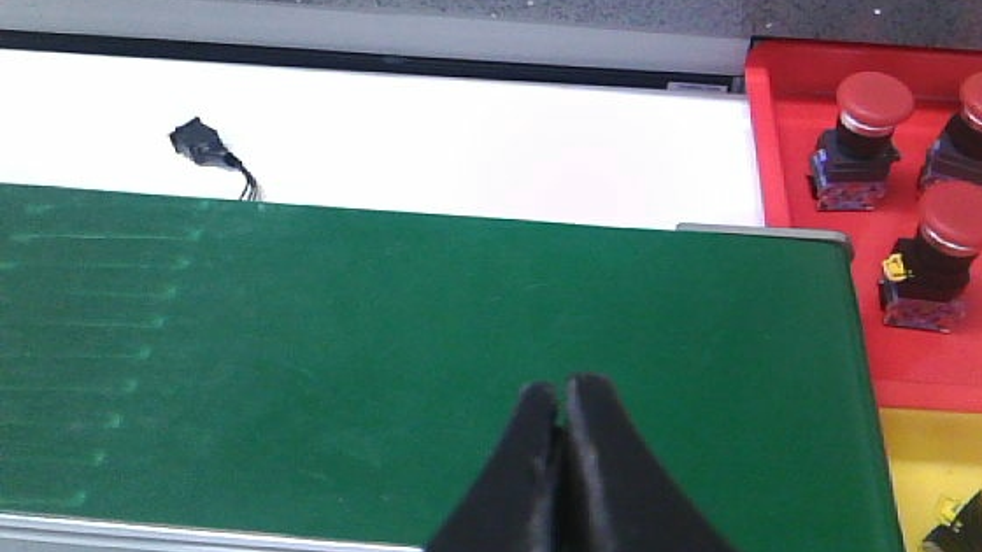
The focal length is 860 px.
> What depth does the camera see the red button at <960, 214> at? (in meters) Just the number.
0.391
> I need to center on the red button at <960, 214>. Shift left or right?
right
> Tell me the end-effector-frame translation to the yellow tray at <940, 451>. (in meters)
right: 0.166, then down: 0.165, then forward: 0.228
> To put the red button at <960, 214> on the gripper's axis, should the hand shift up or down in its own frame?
down
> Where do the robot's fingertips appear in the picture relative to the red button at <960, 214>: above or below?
below
